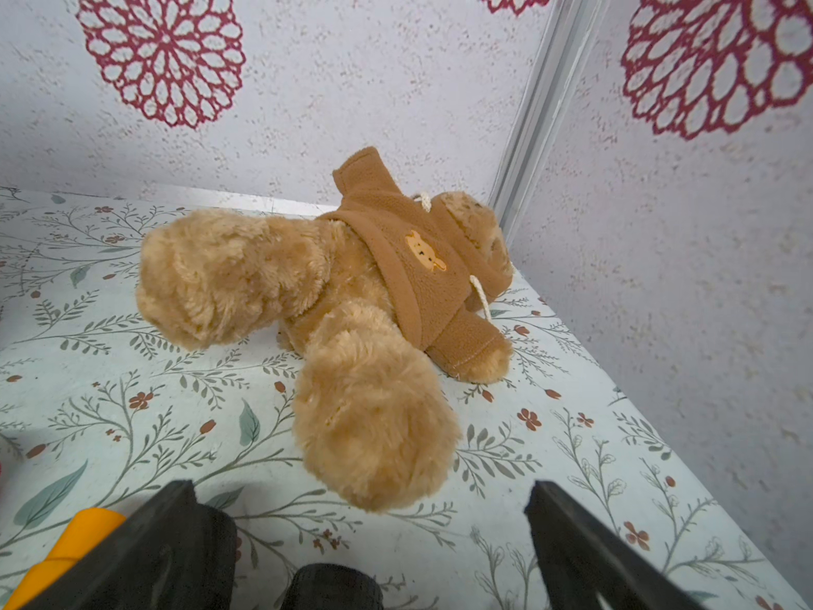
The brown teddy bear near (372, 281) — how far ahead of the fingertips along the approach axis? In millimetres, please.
Around 149 millimetres to go.
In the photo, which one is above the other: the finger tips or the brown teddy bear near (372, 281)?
The brown teddy bear near (372, 281) appears above the finger tips in the photo.
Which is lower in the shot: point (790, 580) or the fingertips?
In the shot, point (790, 580) appears lower than the fingertips.
